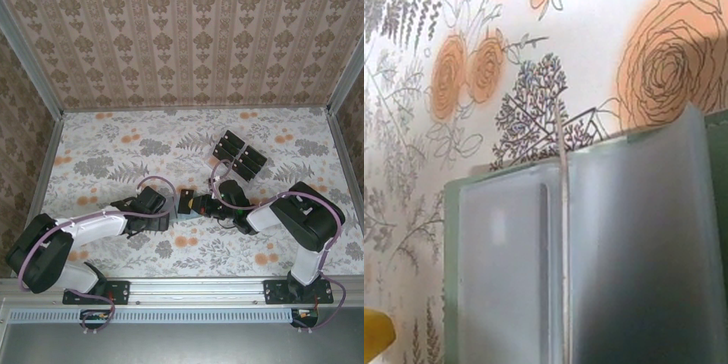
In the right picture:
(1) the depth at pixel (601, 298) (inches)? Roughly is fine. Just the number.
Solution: 5
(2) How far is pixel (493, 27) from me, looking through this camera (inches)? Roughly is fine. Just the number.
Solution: 9
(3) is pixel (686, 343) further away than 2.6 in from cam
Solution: yes
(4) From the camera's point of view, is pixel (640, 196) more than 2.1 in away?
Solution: yes
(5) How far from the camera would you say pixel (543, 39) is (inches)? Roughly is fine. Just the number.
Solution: 7
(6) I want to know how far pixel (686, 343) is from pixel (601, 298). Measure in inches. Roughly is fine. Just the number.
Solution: 1
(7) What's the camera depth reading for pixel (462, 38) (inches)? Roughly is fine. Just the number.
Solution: 10
